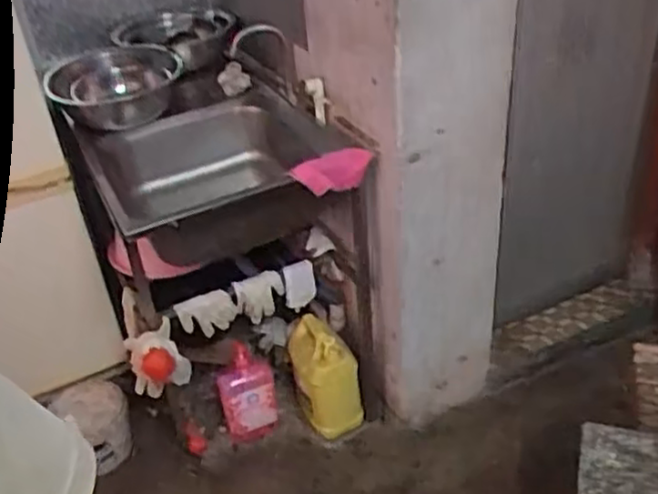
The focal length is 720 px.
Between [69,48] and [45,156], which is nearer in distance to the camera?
[45,156]

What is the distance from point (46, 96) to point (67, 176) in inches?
7.79

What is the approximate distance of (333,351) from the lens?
177.4 cm

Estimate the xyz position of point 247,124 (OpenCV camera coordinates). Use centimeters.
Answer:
(-20.7, -31.0, 181.8)

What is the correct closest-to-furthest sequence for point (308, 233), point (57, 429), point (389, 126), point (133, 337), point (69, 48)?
point (57, 429), point (389, 126), point (133, 337), point (308, 233), point (69, 48)

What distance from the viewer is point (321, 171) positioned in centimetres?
138.6

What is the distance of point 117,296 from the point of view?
5.951ft

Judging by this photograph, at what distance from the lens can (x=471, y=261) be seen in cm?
155.9

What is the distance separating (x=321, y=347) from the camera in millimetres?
1758

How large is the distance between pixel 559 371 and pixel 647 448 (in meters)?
1.208

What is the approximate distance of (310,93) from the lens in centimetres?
160.5

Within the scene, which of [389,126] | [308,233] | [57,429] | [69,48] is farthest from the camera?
[69,48]

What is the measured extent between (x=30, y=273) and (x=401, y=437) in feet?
3.492

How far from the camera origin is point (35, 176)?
1.812 meters

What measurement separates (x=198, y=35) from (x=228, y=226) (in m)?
0.748

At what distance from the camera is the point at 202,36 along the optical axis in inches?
78.61

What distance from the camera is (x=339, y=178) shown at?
4.552 ft

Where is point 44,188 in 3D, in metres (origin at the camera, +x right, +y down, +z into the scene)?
(-0.719, -0.147, 1.815)

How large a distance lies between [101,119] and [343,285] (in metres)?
0.726

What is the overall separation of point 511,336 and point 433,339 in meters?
0.441

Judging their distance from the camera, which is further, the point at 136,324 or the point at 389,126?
the point at 136,324

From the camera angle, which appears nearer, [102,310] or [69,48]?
[102,310]

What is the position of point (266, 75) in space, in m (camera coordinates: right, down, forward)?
(-0.155, -0.425, 1.780)
